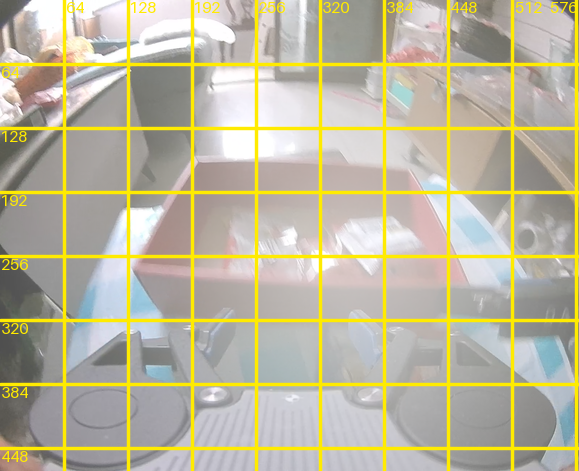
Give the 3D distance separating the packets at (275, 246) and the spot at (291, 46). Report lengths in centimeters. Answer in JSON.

{"result_cm": 182.7}

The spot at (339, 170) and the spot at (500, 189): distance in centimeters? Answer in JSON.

{"result_cm": 56.2}

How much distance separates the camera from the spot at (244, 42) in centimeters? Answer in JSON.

{"result_cm": 207.1}

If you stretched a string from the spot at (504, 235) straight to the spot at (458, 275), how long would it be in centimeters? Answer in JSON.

{"result_cm": 36.8}

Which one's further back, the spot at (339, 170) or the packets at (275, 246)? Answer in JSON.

{"result": "spot at (339, 170)"}

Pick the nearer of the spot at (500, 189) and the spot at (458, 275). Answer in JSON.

{"result": "spot at (458, 275)"}

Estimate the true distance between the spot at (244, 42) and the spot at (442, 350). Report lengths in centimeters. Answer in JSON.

{"result_cm": 297.6}

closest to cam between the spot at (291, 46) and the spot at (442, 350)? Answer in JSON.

{"result": "spot at (442, 350)"}

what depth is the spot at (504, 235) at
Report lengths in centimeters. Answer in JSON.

{"result_cm": 42.5}

